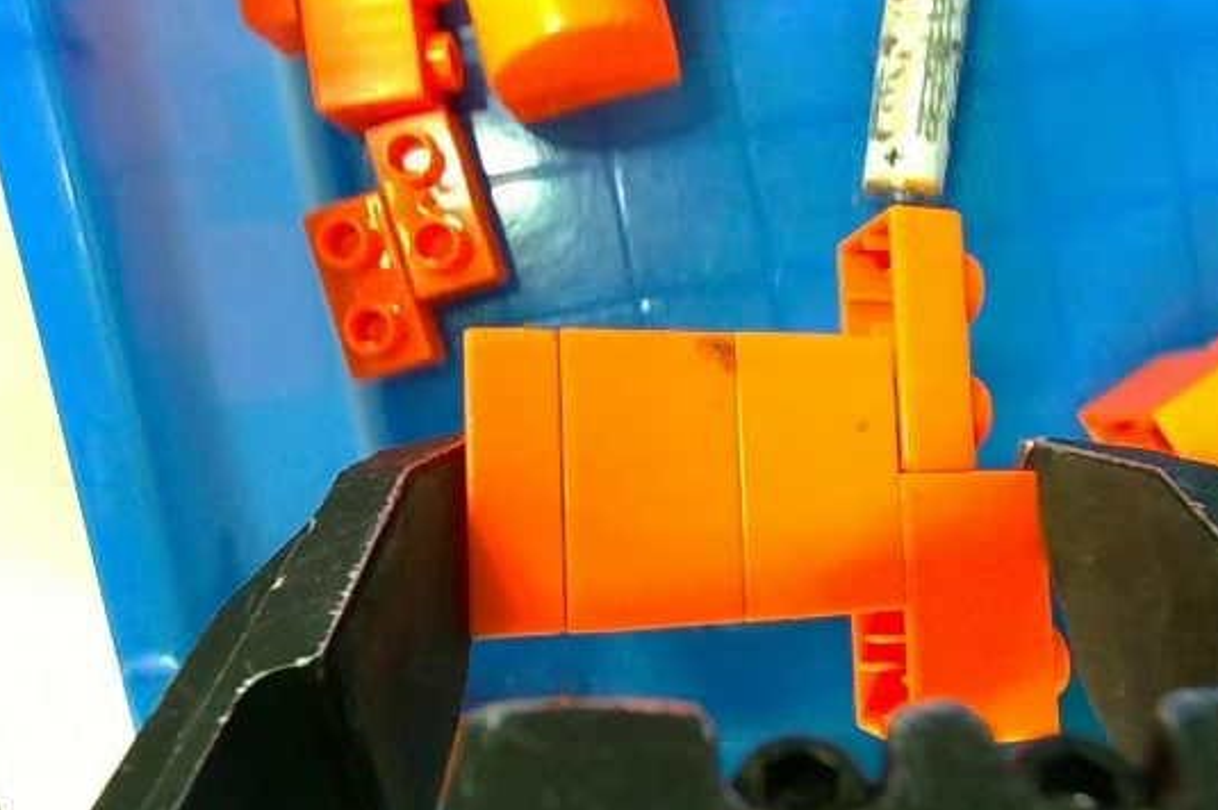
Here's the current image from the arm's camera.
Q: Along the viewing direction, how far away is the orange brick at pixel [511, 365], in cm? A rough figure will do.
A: About 9 cm.
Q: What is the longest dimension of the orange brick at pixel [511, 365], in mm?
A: About 31 mm.
